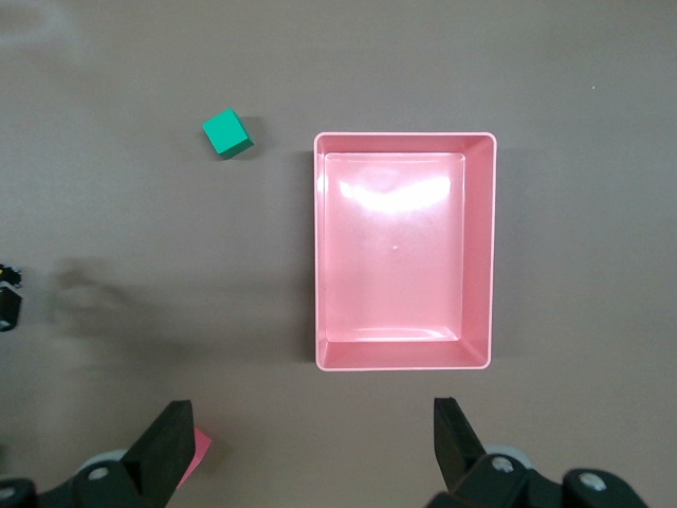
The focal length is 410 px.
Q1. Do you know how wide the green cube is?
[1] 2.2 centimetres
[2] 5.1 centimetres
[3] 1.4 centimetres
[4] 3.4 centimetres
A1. [2] 5.1 centimetres

